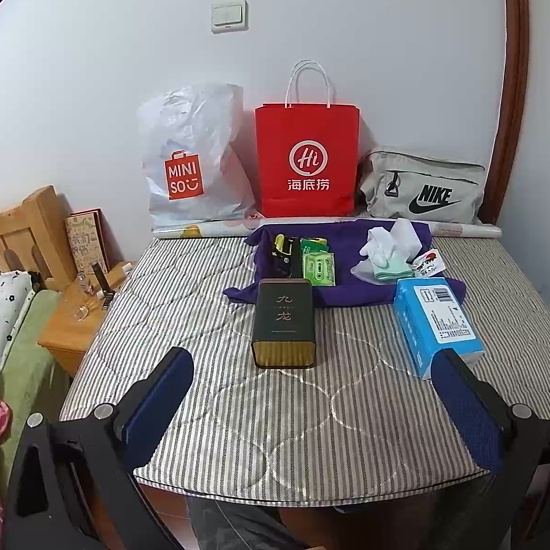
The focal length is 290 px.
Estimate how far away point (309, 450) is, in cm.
28.3
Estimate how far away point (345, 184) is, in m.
0.65
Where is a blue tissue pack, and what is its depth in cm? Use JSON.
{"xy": [434, 325], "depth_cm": 36.2}
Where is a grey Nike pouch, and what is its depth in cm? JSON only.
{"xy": [424, 188], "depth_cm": 63.6}
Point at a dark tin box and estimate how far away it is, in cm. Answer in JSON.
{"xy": [284, 322], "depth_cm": 35.8}
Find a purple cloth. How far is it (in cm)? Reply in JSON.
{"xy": [354, 292], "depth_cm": 45.4}
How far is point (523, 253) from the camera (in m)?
0.69
